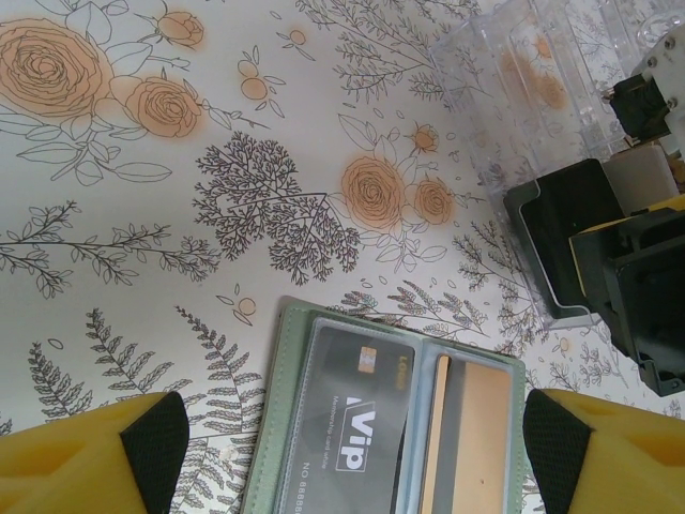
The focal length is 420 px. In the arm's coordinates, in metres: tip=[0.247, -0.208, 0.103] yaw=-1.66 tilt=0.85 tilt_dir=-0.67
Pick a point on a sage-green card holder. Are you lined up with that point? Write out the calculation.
Sage-green card holder: at (276, 407)
Spot straight below the gripper: (235, 386)
Offset right in the image ≈ 0.017 m
Offset up in the image ≈ -0.009 m
Image right, in the arm's axes = (cos(yaw), sin(yaw)) = (cos(-1.66), sin(-1.66)) = (-0.089, -0.996)
Image up, in the arm's axes = (-sin(yaw), cos(yaw)) = (0.996, -0.089)
Move = offset right × image right + offset up × image up = 0.017 × (-0.089, -0.996) + (-0.009) × (0.996, -0.089) = (-0.010, -0.016) m
Goal = tip + move = (0.247, -0.208) + (-0.010, -0.016) = (0.237, -0.224) m
Distance to move = √((-0.010)² + (-0.016)²) = 0.019 m
Lined up (within 0.02 m)? 0.019 < 0.02, so yes
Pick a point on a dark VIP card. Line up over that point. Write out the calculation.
Dark VIP card: at (353, 429)
Spot straight below the gripper: (235, 386)
Offset right in the image ≈ 0.051 m
Offset up in the image ≈ -0.021 m
Image right, in the arm's axes = (cos(yaw), sin(yaw)) = (cos(-1.66), sin(-1.66)) = (-0.089, -0.996)
Image up, in the arm's axes = (-sin(yaw), cos(yaw)) = (0.996, -0.089)
Move = offset right × image right + offset up × image up = 0.051 × (-0.089, -0.996) + (-0.021) × (0.996, -0.089) = (-0.025, -0.049) m
Goal = tip + move = (0.247, -0.208) + (-0.025, -0.049) = (0.222, -0.257) m
Distance to move = √((-0.025)² + (-0.049)²) = 0.055 m
Lined up before the move (within 0.02 m)? 0.055 ≥ 0.02, so no
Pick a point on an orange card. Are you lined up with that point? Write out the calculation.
Orange card: at (482, 429)
Spot straight below the gripper: (235, 386)
Offset right in the image ≈ 0.129 m
Offset up in the image ≈ -0.028 m
Image right, in the arm's axes = (cos(yaw), sin(yaw)) = (cos(-1.66), sin(-1.66)) = (-0.089, -0.996)
Image up, in the arm's axes = (-sin(yaw), cos(yaw)) = (0.996, -0.089)
Move = offset right × image right + offset up × image up = 0.129 × (-0.089, -0.996) + (-0.028) × (0.996, -0.089) = (-0.039, -0.126) m
Goal = tip + move = (0.247, -0.208) + (-0.039, -0.126) = (0.208, -0.334) m
Distance to move = √((-0.039)² + (-0.126)²) = 0.132 m
Lined up (within 0.02 m)? 0.132 ≥ 0.02, so no
